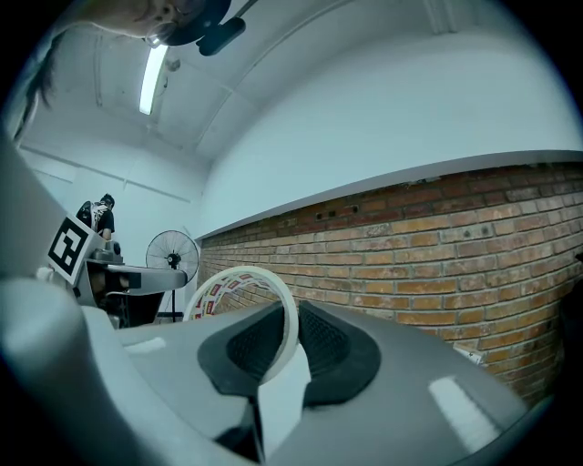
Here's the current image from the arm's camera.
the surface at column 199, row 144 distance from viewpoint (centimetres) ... 218
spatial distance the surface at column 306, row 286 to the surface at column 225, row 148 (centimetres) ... 273
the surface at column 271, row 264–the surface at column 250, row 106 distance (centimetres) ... 220
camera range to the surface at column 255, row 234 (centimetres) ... 115
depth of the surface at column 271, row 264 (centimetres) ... 93
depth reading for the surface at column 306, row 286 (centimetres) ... 71
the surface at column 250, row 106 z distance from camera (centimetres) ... 155
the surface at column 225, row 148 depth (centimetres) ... 222
